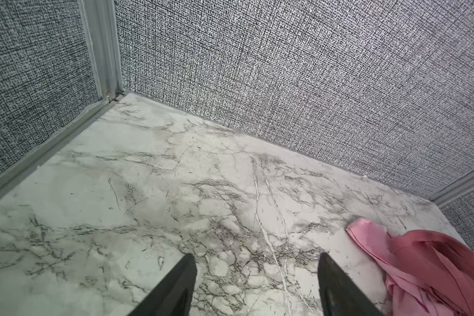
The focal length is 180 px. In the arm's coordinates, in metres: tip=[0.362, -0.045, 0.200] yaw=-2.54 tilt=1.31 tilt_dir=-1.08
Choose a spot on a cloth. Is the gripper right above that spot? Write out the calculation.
Cloth: at (440, 280)
Where the gripper would land: below the picture
Gap right in the picture ≈ 0.406 m
Gap up in the picture ≈ 0.057 m
Picture right, in the arm's axes = (cos(yaw), sin(yaw)) = (cos(-2.54), sin(-2.54)) = (-0.824, -0.566)
Picture up, in the arm's axes = (-sin(yaw), cos(yaw)) = (0.566, -0.824)
Move = gap right · picture right + gap up · picture up = 0.406 · (-0.824, -0.566) + 0.057 · (0.566, -0.824) = (-0.302, -0.277) m
Target = tip + move = (0.362, -0.045) + (-0.302, -0.277) = (0.060, -0.322) m
Length of the move = √((-0.302)² + (-0.277)²) = 0.410 m
Lined up (within 0.02 m)? 0.410 ≥ 0.02, so no
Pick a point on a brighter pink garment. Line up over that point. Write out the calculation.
Brighter pink garment: at (415, 302)
Where the gripper would land: below the picture
Gap right in the picture ≈ 0.383 m
Gap up in the picture ≈ 0.034 m
Picture right, in the arm's axes = (cos(yaw), sin(yaw)) = (cos(-2.54), sin(-2.54)) = (-0.824, -0.566)
Picture up, in the arm's axes = (-sin(yaw), cos(yaw)) = (0.566, -0.824)
Move = gap right · picture right + gap up · picture up = 0.383 · (-0.824, -0.566) + 0.034 · (0.566, -0.824) = (-0.296, -0.245) m
Target = tip + move = (0.362, -0.045) + (-0.296, -0.245) = (0.066, -0.290) m
Length of the move = √((-0.296)² + (-0.245)²) = 0.384 m
Lined up before moving (within 0.02 m)? 0.384 ≥ 0.02, so no
